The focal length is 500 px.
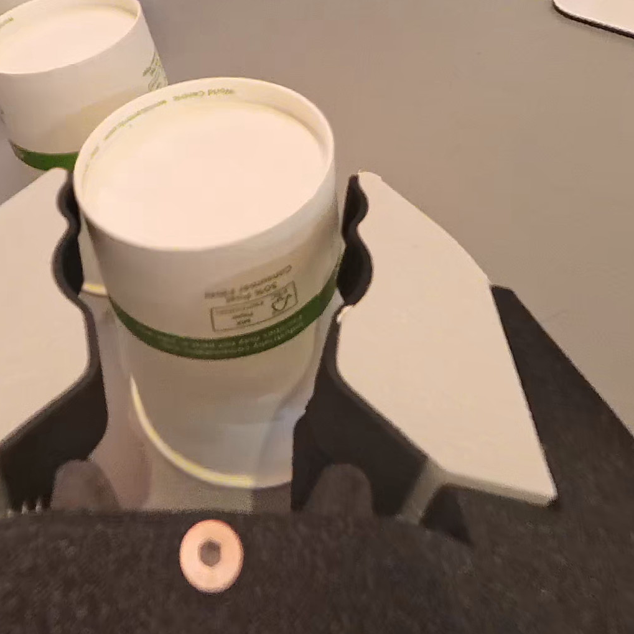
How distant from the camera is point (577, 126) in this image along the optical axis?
0.280 meters

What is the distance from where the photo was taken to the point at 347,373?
7.8 centimetres

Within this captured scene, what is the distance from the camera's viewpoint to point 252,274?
0.107 metres

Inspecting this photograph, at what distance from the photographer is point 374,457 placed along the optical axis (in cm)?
7.6

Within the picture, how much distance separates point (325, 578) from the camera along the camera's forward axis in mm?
55

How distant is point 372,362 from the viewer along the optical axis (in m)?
0.081

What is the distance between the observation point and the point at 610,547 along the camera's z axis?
0.068 m

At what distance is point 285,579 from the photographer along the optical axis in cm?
5.4

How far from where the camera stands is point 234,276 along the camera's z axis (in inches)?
4.15
